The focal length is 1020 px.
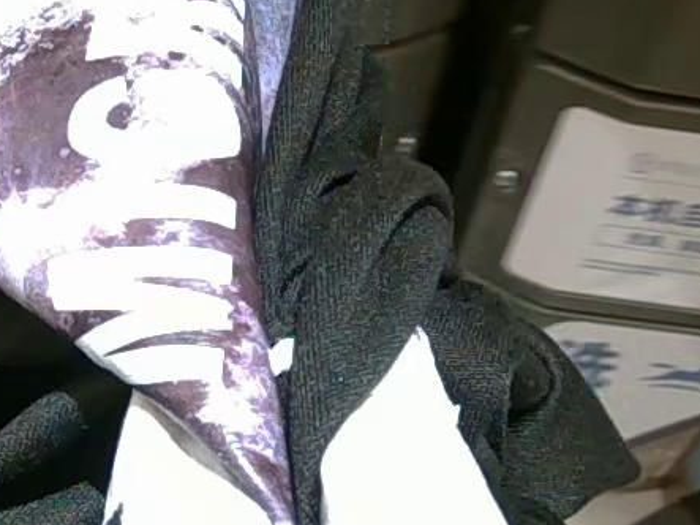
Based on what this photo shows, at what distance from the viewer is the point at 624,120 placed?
492 mm

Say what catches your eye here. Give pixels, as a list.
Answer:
- black printed garment [52,263]

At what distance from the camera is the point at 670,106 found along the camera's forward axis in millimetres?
486

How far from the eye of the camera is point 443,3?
479 millimetres

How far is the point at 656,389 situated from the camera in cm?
61.3

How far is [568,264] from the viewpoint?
21.66 inches

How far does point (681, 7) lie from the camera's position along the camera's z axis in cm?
45.2

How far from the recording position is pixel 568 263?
549mm
